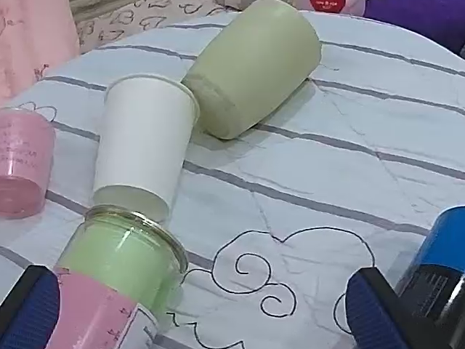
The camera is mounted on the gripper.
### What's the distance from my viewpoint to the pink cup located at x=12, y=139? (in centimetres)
The distance between the lens and the pink cup located at x=12, y=139 is 32.0 cm.

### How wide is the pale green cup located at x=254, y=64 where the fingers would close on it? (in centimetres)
Measured across, the pale green cup located at x=254, y=64 comes to 7.2 cm.

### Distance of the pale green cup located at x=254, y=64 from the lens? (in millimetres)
Seen from the camera, the pale green cup located at x=254, y=64 lies at a depth of 325 mm.

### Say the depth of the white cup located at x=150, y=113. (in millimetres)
The distance from the camera to the white cup located at x=150, y=113 is 300 mm.

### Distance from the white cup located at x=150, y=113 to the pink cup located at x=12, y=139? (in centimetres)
The pink cup located at x=12, y=139 and the white cup located at x=150, y=113 are 11.1 cm apart.

